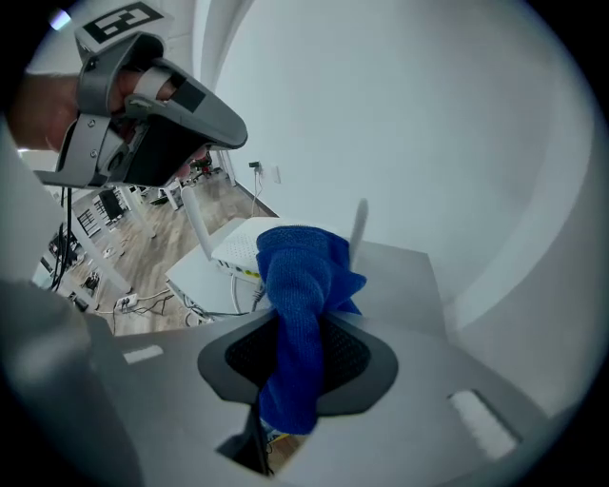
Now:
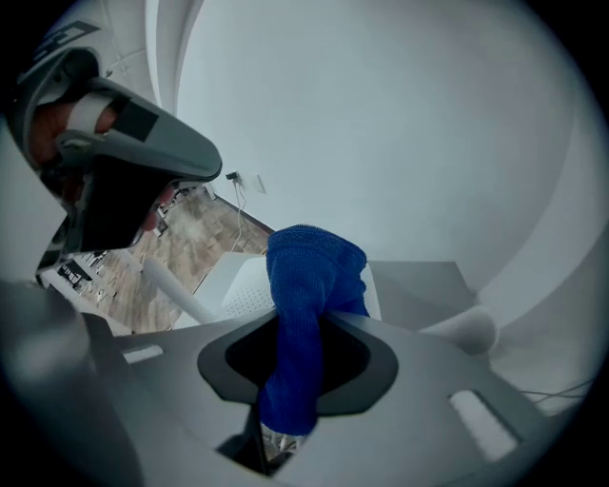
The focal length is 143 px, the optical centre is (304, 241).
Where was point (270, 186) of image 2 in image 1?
[285, 177]
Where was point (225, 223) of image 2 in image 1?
[239, 207]
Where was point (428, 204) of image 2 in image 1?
[410, 199]
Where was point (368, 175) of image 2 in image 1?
[363, 172]
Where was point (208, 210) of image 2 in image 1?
[227, 195]
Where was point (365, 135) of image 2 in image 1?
[363, 138]
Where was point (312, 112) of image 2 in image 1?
[325, 116]
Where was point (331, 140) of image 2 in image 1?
[337, 140]
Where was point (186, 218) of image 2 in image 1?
[205, 198]
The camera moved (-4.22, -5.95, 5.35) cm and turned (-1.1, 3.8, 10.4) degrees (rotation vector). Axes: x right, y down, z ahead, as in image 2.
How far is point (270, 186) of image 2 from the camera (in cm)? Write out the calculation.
Match in image 1: (285, 177)
Lens distortion: small
With the camera's turn undone = (285, 177) rotated by (1.1, -3.8, -10.4) degrees = (263, 178)
Shift in y = 178 - 186 = -8 px, too small to triangulate
Estimated depth ≈ 56.9 cm
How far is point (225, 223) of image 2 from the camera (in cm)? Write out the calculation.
Match in image 1: (239, 207)
Lens distortion: too large to triangulate
Estimated depth ≈ 118.9 cm
